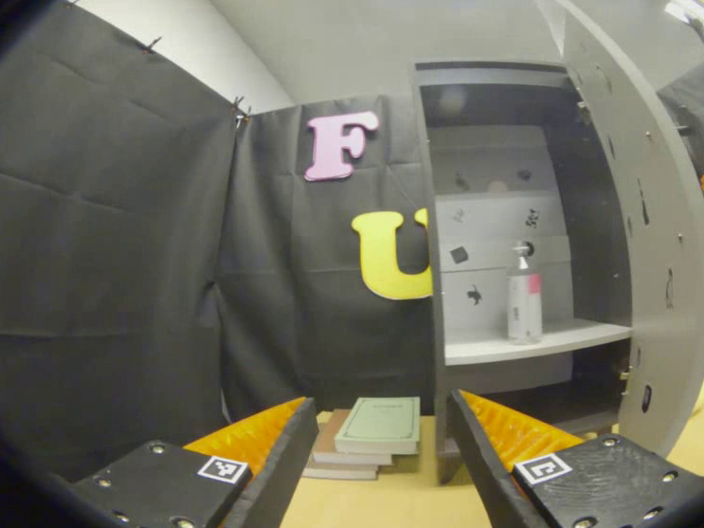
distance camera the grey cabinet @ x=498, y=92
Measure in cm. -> 53.9
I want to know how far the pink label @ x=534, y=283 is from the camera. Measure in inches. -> 18.6
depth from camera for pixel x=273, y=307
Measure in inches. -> 40.9
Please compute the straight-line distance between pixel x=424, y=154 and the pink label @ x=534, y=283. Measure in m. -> 0.331
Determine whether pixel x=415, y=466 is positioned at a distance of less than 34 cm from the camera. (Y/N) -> N
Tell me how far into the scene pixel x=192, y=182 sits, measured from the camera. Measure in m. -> 1.016
